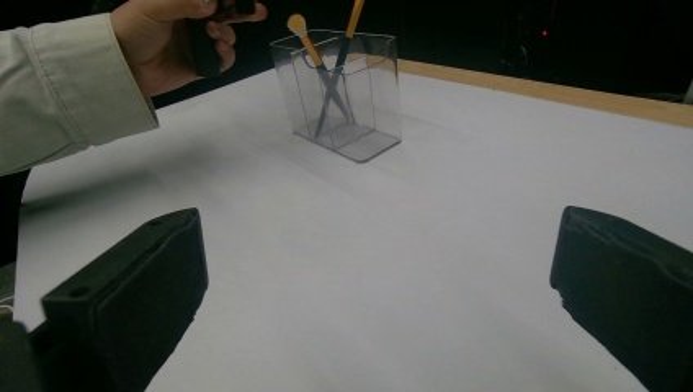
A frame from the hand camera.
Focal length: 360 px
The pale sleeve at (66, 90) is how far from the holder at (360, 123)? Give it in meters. Somewhere around 0.255 m.
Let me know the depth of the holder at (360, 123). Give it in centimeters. Around 32.2 cm.
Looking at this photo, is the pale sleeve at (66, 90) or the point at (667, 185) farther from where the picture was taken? The pale sleeve at (66, 90) is deeper.
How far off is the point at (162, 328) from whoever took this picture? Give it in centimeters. 6.5 cm from the camera.
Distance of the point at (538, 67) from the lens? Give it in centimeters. The camera is 177.2 cm from the point at (538, 67).
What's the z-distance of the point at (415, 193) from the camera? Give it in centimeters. Approximately 29.0 cm.
